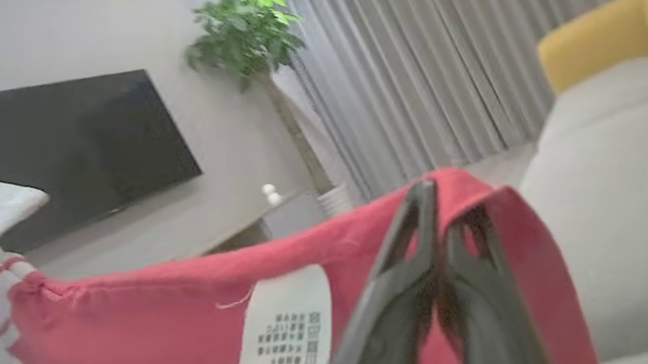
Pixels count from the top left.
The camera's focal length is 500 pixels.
Input: Does the camera see pixel (593, 90) from a shorter distance than pixel (172, 121)?
Output: yes
Input: In terms of distance from the camera, does pixel (50, 179) exceed pixel (368, 173)?
Output: no
Input: Estimate the distance between the camera and pixel (628, 33). I need it in meters.
Output: 2.27
Input: What distance is pixel (295, 180) from the camera at, in meters?
Output: 3.85
Input: How far into the scene is pixel (189, 31), counting from the camera, in meters?
Output: 3.69
